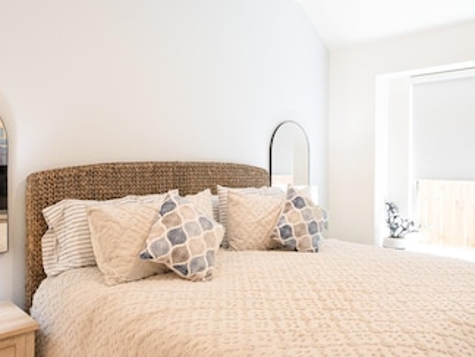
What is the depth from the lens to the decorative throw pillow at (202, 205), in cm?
264.6
